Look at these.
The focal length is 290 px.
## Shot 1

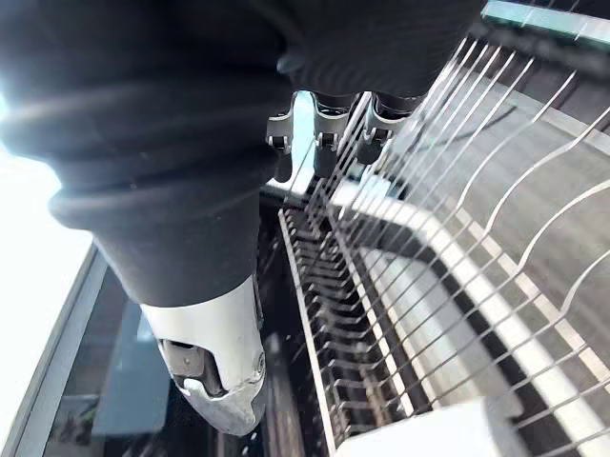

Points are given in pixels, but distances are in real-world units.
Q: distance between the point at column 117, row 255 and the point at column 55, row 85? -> 3.1 cm
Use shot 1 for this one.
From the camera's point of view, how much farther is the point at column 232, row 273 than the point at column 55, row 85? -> 2.8 cm
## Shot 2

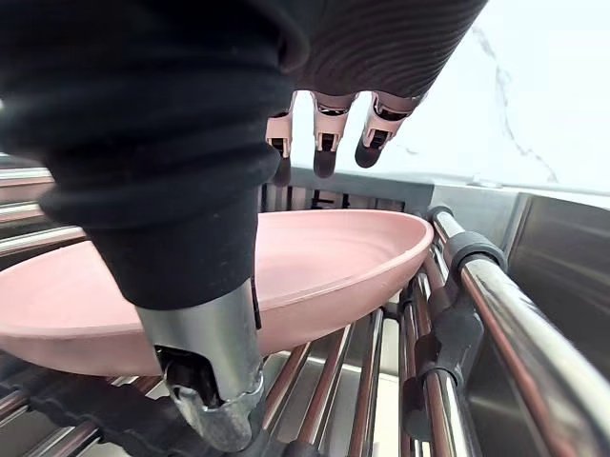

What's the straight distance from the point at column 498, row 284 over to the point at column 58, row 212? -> 10.0 cm
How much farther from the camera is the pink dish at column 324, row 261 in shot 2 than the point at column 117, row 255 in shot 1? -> 15.5 cm
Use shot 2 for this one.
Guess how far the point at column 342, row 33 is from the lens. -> 6.6 cm
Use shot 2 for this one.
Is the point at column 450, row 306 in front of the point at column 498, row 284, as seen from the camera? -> no
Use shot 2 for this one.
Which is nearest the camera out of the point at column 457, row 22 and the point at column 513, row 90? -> the point at column 457, row 22
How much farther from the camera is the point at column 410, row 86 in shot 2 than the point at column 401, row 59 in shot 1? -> 2.7 cm
